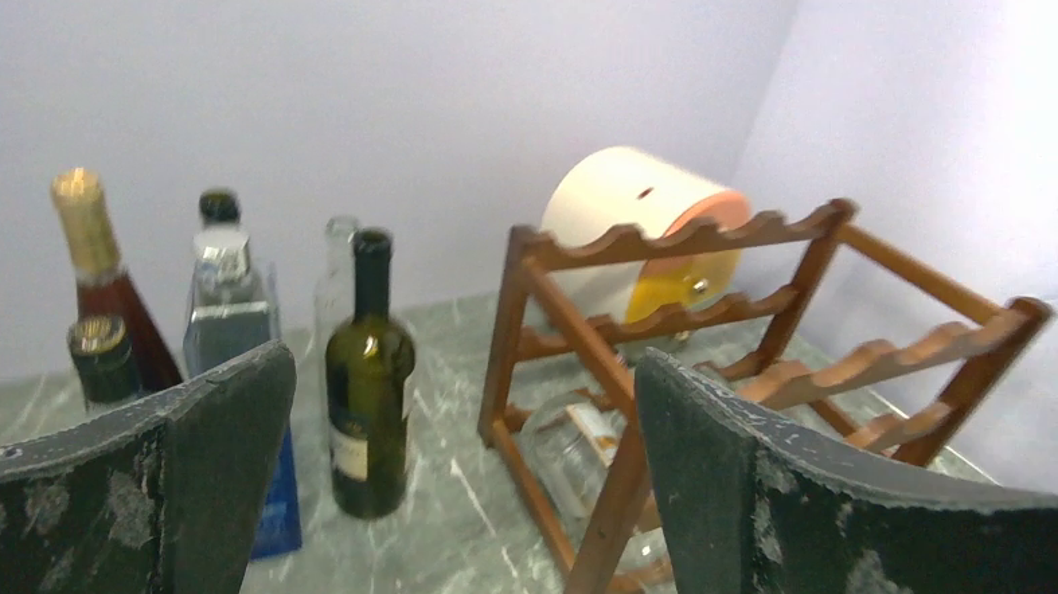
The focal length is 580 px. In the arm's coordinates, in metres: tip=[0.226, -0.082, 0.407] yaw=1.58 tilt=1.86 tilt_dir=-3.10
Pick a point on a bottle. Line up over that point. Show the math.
Bottle: at (105, 289)
Going straight down, the gripper lands: below the image
Gap right in the image ≈ -0.238 m
Gap up in the image ≈ 0.215 m
Image right, in the arm's axes = (cos(yaw), sin(yaw)) = (cos(1.58), sin(1.58)) = (-0.009, 1.000)
Image up, in the arm's axes = (-sin(yaw), cos(yaw)) = (-1.000, -0.009)
Move = gap right × image right + gap up × image up = -0.238 × (-0.009, 1.000) + 0.215 × (-1.000, -0.009) = (-0.213, -0.240) m
New position = tip + move = (0.226, -0.082) + (-0.213, -0.240) = (0.013, -0.322) m
Distance to move = √((-0.213)² + (-0.240)²) = 0.321 m
Lined up before the move (within 0.02 m)? 0.321 ≥ 0.02, so no
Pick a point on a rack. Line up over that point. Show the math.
Rack: at (787, 386)
Going straight down, the gripper lands: below the image
Gap right in the image ≈ 0.237 m
Gap up in the image ≈ 0.177 m
Image right, in the arm's axes = (cos(yaw), sin(yaw)) = (cos(1.58), sin(1.58)) = (-0.009, 1.000)
Image up, in the arm's axes = (-sin(yaw), cos(yaw)) = (-1.000, -0.009)
Move = gap right × image right + gap up × image up = 0.237 × (-0.009, 1.000) + 0.177 × (-1.000, -0.009) = (-0.179, 0.235) m
New position = tip + move = (0.226, -0.082) + (-0.179, 0.235) = (0.047, 0.153) m
Distance to move = √((-0.179)² + 0.235²) = 0.295 m
Lined up before the move (within 0.02 m)? 0.295 ≥ 0.02, so no
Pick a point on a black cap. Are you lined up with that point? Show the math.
Black cap: at (217, 200)
Going straight down, the gripper lands: below the image
Gap right in the image ≈ -0.183 m
Gap up in the image ≈ 0.283 m
Image right, in the arm's axes = (cos(yaw), sin(yaw)) = (cos(1.58), sin(1.58)) = (-0.009, 1.000)
Image up, in the arm's axes = (-sin(yaw), cos(yaw)) = (-1.000, -0.009)
Move = gap right × image right + gap up × image up = -0.183 × (-0.009, 1.000) + 0.283 × (-1.000, -0.009) = (-0.281, -0.186) m
New position = tip + move = (0.226, -0.082) + (-0.281, -0.186) = (-0.055, -0.268) m
Distance to move = √((-0.281)² + (-0.186)²) = 0.337 m
Lined up (within 0.02 m)? 0.337 ≥ 0.02, so no
